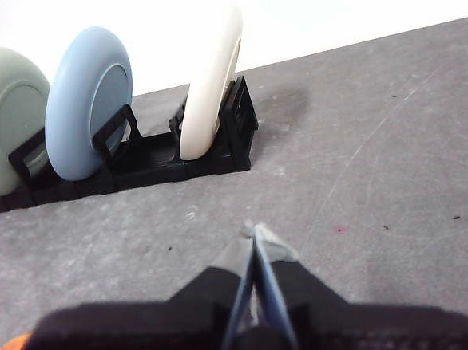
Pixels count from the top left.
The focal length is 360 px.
the light blue plate located at (93, 83) left-right relation to gripper: left
the light blue plate located at (93, 83) forward offset from the jaw tips along the gripper's pointing direction (cm): 29.1
Image vertical correction to aim the jaws at the light blue plate located at (93, 83): up
